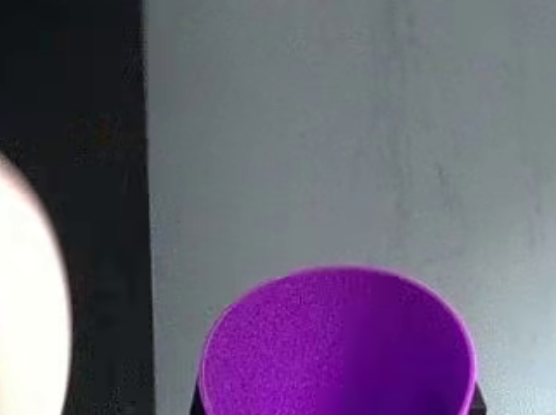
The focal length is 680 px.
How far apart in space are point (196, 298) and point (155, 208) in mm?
121

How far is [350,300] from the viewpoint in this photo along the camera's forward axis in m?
0.162

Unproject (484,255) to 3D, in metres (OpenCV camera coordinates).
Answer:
(0.214, 0.048, 0.714)

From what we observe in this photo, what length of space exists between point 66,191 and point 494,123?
484 mm

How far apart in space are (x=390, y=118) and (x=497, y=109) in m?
0.116

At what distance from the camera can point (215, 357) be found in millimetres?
152

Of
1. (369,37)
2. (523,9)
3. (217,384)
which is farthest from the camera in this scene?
(369,37)

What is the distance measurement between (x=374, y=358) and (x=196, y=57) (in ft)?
2.361

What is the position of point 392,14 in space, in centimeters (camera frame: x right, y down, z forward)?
(13.2, -22.4, 77.0)

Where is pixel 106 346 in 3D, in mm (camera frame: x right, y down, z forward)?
(-105, 85, 431)

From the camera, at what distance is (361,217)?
0.755m

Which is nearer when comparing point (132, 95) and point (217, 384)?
point (217, 384)

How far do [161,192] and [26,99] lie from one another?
1.491 feet

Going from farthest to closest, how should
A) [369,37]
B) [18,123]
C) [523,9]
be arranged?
[369,37] → [523,9] → [18,123]

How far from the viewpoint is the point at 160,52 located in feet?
2.807

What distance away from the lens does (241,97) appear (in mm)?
814

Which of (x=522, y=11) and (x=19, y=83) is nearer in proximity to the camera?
(x=19, y=83)

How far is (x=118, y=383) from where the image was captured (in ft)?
1.440

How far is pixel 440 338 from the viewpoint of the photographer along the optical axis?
15.4 cm

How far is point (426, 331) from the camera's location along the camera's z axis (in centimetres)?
15.6

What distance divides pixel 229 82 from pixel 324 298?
68.5 cm

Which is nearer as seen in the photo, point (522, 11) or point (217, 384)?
point (217, 384)

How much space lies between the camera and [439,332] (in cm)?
15.4
